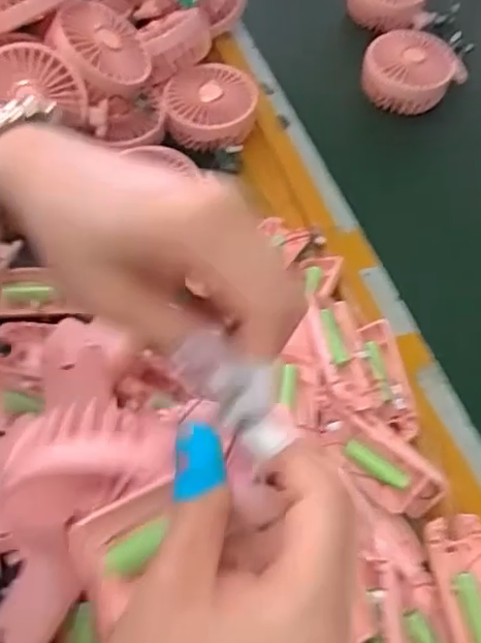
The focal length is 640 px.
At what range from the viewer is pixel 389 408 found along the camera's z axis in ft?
1.593

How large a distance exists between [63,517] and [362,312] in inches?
12.45

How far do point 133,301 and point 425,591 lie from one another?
32.3 cm

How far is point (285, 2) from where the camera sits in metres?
0.933

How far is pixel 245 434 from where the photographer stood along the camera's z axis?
0.763 ft

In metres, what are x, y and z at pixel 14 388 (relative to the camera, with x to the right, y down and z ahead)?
(-0.164, 0.048, 0.462)

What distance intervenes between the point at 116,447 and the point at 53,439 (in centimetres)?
2.9

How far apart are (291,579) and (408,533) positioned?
285 mm

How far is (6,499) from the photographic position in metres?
0.297

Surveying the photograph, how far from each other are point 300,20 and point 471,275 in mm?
476

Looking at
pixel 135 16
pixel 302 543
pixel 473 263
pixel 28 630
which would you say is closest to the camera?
pixel 302 543

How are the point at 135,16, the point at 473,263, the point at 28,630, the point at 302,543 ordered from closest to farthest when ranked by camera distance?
the point at 302,543, the point at 28,630, the point at 135,16, the point at 473,263

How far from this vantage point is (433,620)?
16.81 inches

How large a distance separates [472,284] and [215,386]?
587 millimetres

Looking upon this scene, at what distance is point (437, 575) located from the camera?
42.6 centimetres

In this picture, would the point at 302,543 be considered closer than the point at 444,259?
Yes

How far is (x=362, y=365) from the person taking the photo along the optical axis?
1.584 feet

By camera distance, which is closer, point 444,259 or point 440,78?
point 440,78

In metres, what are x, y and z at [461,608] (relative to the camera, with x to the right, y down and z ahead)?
(0.143, 0.186, 0.415)

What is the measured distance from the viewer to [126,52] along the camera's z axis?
22.15 inches

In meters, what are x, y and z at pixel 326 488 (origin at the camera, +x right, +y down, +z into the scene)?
(0.028, 0.055, 0.211)

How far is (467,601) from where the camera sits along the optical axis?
0.416 meters
